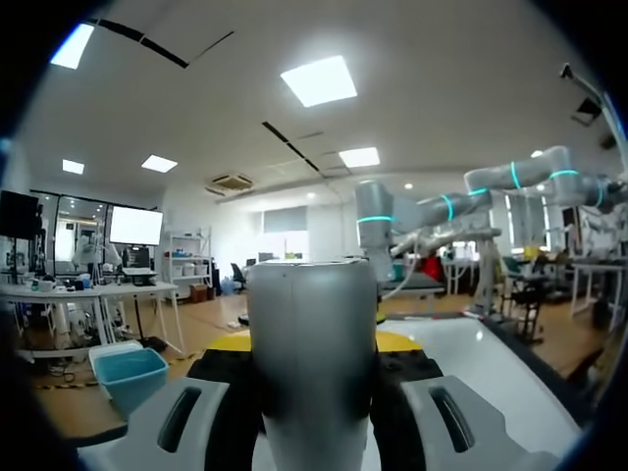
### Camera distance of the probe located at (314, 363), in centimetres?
6.4 cm.

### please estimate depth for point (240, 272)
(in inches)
205.2 in.

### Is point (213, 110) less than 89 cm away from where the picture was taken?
No.

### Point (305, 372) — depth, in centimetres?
6.4 cm.

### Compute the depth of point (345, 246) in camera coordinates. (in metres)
5.069 m.

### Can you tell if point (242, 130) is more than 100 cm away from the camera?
Yes.

